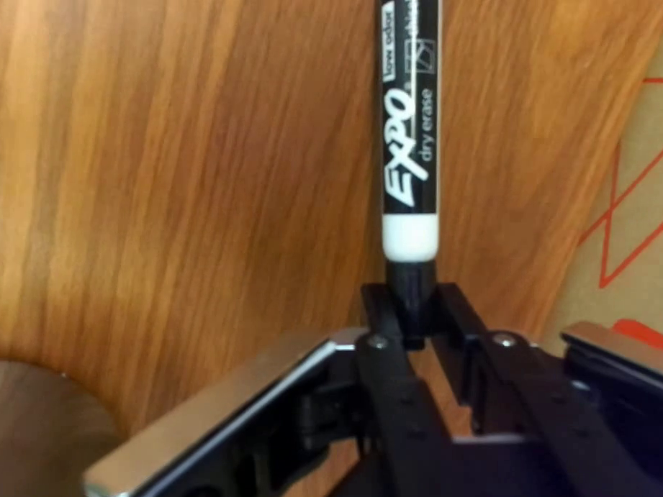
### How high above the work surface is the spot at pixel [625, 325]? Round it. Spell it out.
one inch

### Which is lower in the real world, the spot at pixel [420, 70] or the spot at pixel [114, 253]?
the spot at pixel [114, 253]

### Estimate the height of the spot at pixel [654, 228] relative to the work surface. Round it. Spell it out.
one inch

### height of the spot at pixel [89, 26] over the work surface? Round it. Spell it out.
zero inches

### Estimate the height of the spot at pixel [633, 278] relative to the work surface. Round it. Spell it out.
one inch

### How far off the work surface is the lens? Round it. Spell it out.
seven inches

